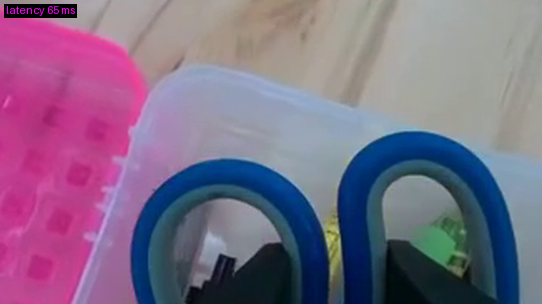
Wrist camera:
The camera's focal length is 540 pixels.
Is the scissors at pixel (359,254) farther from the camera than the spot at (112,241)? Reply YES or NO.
NO

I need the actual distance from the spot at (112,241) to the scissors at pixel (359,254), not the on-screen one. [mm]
81

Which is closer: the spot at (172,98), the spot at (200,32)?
spot at (172,98)

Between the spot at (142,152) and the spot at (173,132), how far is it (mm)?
13

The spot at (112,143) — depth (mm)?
191

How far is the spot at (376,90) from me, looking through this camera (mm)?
189

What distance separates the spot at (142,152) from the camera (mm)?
156

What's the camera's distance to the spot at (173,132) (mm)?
165

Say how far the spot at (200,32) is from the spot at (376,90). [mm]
68

